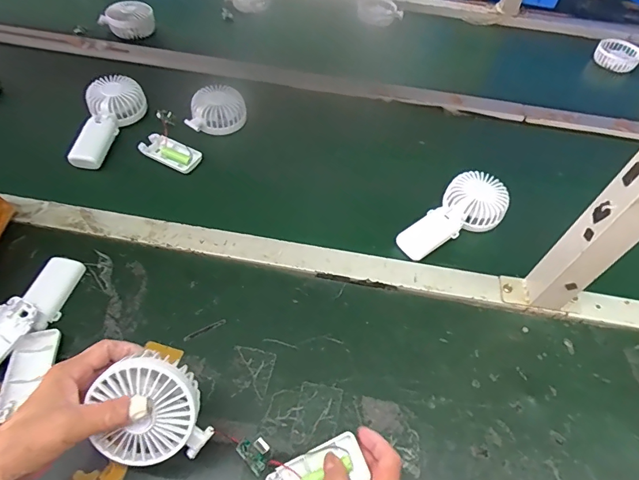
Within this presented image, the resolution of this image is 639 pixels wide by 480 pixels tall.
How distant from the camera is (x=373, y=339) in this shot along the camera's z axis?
19.89 inches

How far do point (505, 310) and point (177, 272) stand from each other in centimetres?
42.2

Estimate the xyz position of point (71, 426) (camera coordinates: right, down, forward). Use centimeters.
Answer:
(-18.2, 13.7, 30.9)

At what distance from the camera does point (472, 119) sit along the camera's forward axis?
30.32 inches

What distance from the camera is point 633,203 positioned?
14.92 inches

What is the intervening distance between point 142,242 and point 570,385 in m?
0.552

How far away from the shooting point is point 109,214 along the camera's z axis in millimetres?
576

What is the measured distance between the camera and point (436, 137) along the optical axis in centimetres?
76.2

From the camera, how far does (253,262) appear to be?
54.9 cm

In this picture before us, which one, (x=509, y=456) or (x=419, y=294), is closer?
(x=509, y=456)

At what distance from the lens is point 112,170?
63.5cm

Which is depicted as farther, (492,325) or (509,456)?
(492,325)

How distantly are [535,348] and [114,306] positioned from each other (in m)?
0.510

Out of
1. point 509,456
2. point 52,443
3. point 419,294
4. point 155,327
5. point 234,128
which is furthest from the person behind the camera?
point 234,128

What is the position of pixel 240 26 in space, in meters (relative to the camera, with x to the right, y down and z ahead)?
(-0.180, -0.486, 0.962)

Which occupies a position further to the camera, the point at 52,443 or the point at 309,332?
the point at 309,332

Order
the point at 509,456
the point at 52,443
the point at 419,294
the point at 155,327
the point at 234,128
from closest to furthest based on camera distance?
the point at 52,443, the point at 509,456, the point at 155,327, the point at 419,294, the point at 234,128

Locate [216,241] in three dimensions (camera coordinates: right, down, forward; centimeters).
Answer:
(-13.6, 0.2, 56.0)

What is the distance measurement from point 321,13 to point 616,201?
862 mm

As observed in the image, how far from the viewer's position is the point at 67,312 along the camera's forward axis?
0.496 m

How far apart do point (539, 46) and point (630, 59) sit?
0.623 feet

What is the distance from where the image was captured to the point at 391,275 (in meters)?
0.549

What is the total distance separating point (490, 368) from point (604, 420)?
12.8 cm
